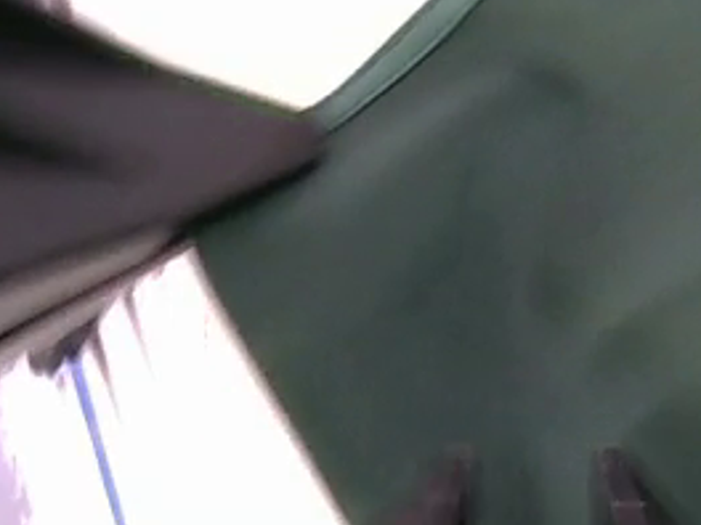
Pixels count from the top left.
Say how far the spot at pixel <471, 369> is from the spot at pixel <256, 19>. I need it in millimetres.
about 136 mm
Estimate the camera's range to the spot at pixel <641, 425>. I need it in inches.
about 6.7 in
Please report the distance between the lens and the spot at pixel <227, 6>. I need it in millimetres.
about 310 mm
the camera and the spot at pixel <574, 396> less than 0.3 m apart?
yes
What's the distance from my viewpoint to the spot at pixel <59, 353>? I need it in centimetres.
about 40.2 cm
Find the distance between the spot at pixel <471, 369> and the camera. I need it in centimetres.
about 20.5 cm
